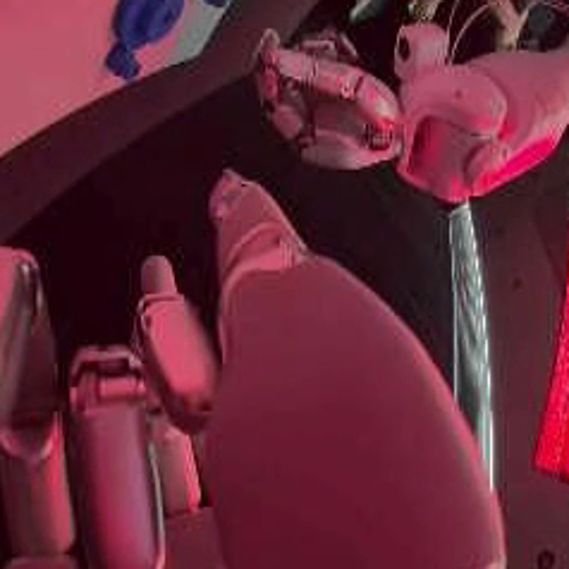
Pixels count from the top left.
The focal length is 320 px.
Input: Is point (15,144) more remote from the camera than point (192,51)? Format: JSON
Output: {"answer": false}
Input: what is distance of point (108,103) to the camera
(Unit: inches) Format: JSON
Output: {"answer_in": 10.5}
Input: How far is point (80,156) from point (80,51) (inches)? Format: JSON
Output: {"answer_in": 5.6}
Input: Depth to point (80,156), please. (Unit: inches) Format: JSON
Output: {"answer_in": 11.0}
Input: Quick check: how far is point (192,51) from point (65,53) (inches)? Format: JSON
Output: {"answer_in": 7.9}
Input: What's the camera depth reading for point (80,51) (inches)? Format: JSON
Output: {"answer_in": 6.4}
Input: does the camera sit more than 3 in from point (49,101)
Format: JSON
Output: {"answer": true}
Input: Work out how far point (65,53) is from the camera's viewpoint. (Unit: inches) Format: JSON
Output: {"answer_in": 5.9}
